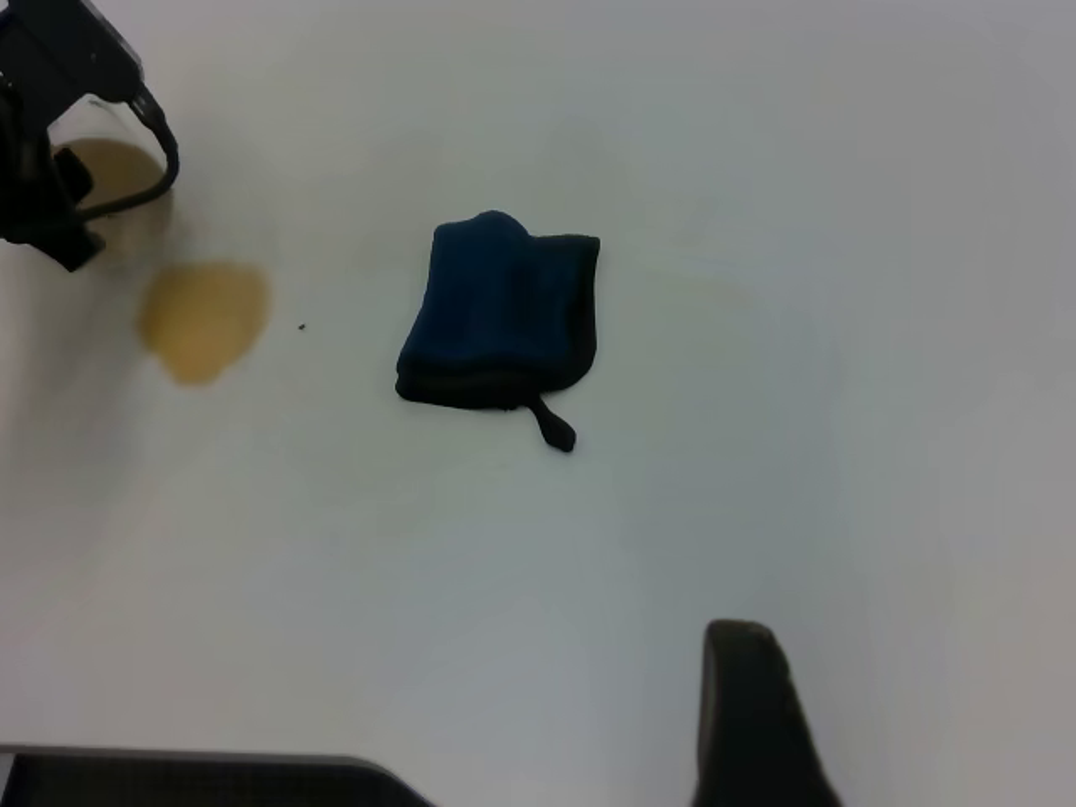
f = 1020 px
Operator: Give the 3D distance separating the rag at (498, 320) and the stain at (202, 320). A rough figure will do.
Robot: 180 millimetres
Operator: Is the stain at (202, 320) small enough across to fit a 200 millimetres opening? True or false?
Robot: true
